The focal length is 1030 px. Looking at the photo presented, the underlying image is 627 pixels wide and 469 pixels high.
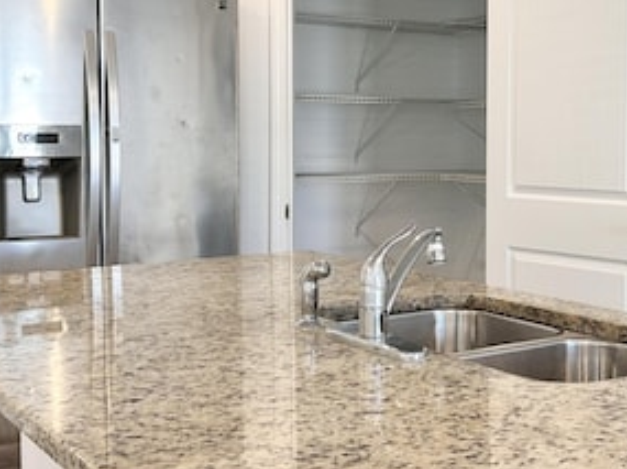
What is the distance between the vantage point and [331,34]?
4638mm

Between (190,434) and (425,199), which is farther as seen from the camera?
(425,199)

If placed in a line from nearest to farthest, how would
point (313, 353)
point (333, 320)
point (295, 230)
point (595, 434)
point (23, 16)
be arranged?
point (595, 434) < point (313, 353) < point (333, 320) < point (23, 16) < point (295, 230)

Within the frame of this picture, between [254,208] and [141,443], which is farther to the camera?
[254,208]

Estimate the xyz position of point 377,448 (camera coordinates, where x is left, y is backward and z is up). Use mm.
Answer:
(-64, -1033, -211)

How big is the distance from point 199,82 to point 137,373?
91.5 inches

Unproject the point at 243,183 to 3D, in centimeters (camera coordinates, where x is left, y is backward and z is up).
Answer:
(26, -384, 19)

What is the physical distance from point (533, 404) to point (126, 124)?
2508mm

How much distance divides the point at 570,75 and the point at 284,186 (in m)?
1.16

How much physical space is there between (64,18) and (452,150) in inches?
84.1

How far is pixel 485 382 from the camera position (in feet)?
4.25

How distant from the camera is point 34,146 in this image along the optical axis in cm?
337

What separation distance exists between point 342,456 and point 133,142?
260 cm

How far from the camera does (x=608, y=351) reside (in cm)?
168

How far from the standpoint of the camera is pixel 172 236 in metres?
3.56

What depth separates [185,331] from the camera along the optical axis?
65.4 inches

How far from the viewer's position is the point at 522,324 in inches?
73.3

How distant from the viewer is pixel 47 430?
1.14 meters

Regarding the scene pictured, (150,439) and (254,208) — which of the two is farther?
(254,208)

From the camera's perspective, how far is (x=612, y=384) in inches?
50.1

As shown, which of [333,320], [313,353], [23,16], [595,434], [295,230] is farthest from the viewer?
[295,230]

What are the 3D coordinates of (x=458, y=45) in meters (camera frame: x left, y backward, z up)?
(-0.70, -4.89, 0.92)

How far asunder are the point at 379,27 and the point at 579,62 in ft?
5.50
